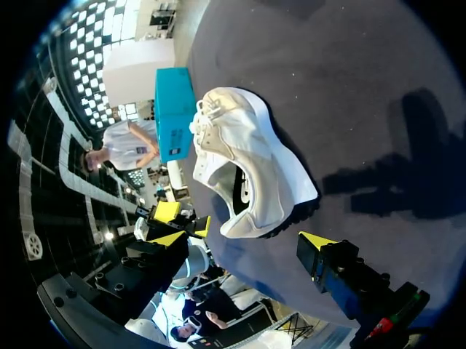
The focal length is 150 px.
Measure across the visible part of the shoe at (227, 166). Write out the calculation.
Actual span ~ 10.5 cm
Endpoints: (198, 180), (269, 147)
Span in the image = sqrt((269 - 198)**2 + (180 - 147)**2) = 78 px
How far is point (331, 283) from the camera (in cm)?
5.5
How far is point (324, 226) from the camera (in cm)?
18.2
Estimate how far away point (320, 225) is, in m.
0.188
